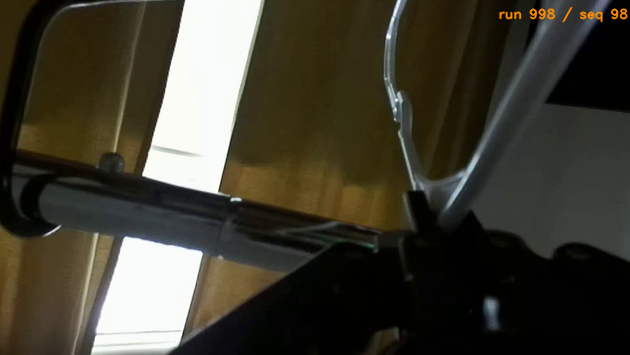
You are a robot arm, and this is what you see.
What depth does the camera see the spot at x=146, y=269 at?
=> 141 centimetres
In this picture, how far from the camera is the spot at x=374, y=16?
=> 128 centimetres
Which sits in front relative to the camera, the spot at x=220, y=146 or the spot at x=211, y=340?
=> The spot at x=211, y=340
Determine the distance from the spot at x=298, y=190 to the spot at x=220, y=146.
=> 24 centimetres
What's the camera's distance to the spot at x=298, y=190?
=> 130 centimetres
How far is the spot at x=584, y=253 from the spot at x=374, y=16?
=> 126 centimetres
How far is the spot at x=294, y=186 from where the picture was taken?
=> 129 centimetres
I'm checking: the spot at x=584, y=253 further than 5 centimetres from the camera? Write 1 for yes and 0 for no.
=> 1
